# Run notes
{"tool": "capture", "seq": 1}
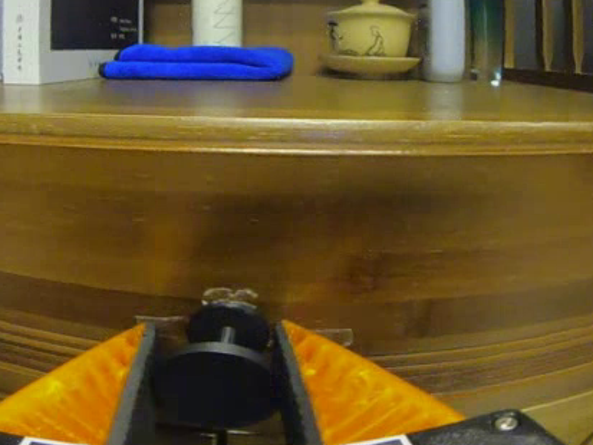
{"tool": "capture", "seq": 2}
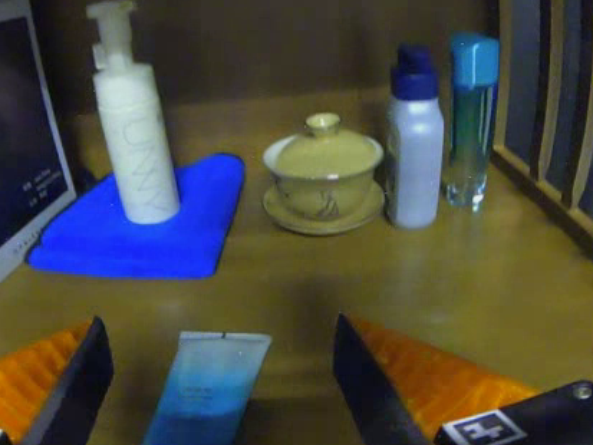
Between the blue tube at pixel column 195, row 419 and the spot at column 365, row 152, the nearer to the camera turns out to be the blue tube at pixel column 195, row 419.
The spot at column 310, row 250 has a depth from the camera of 327 millimeters.
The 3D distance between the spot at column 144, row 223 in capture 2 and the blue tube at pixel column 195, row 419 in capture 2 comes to 188 millimeters.
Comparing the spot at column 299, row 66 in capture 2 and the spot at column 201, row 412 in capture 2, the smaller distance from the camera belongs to the spot at column 201, row 412 in capture 2.
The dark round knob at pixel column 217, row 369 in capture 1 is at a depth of 122 millimeters.
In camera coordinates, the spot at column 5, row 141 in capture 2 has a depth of 287 millimeters.
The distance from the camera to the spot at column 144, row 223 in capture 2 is 331 millimeters.
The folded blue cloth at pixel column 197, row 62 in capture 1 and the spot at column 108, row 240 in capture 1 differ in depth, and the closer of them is the spot at column 108, row 240 in capture 1.
